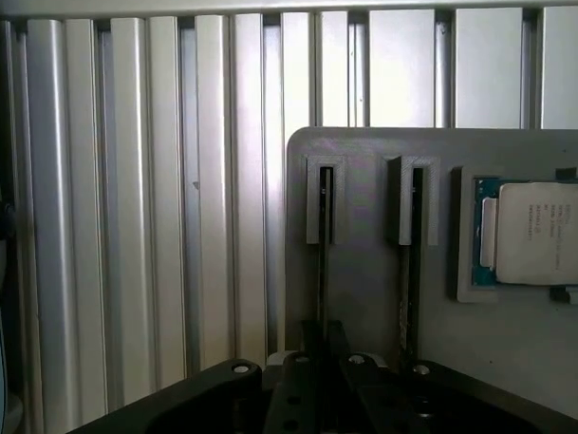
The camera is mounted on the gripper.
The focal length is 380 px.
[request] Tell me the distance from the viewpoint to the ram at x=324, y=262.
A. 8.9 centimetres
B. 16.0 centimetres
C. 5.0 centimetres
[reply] B.
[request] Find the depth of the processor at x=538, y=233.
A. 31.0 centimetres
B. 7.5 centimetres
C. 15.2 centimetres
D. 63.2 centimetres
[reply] C.
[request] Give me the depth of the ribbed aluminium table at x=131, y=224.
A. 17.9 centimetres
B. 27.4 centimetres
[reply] A.
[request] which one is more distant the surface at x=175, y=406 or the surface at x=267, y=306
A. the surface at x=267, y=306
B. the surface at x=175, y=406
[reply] A.
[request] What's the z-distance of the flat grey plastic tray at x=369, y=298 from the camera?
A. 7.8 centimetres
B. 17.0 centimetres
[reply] B.
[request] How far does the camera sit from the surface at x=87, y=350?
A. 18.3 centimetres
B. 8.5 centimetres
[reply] A.
